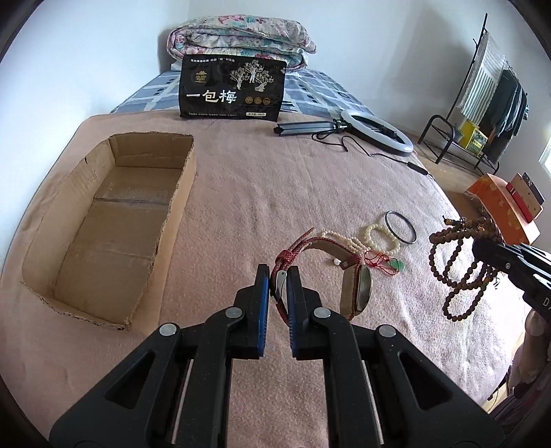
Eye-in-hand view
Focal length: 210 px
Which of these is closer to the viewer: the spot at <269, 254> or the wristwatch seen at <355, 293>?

wristwatch seen at <355, 293>

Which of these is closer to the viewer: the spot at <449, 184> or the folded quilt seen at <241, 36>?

folded quilt seen at <241, 36>

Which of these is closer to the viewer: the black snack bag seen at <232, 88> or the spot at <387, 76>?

black snack bag seen at <232, 88>

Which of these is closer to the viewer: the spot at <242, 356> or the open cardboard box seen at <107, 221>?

spot at <242, 356>

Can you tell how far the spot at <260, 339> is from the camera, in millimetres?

69

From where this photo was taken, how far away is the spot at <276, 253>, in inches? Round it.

10

